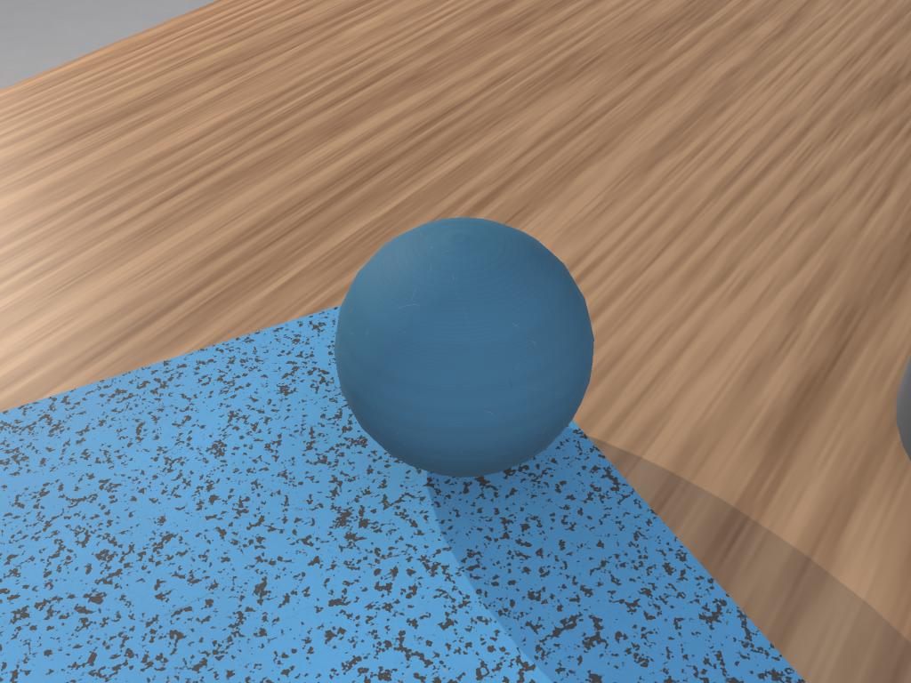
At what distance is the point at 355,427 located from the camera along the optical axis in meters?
0.231

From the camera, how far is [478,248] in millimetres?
189

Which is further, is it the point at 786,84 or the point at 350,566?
the point at 786,84

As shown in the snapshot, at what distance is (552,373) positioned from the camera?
0.187 metres

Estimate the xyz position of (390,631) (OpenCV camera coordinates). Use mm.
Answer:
(-13, 57, 185)

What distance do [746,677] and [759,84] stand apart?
0.889 feet

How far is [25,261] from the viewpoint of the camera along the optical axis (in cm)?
29.8

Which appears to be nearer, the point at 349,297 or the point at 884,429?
the point at 349,297

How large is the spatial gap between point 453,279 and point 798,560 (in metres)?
0.092

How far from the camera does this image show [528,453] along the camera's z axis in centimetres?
19.6

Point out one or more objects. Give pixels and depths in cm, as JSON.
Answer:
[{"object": "ball", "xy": [463, 347], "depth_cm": 18.0}]

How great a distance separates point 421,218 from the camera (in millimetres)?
308

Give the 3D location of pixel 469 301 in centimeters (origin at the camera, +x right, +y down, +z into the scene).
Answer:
(0.3, -0.8, 18.2)

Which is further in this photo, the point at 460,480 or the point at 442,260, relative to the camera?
the point at 460,480

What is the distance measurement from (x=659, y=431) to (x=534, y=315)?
6.0cm

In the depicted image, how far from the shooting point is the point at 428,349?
7.13 inches

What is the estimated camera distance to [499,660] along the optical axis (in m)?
0.180

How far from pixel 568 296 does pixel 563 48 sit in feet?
0.834
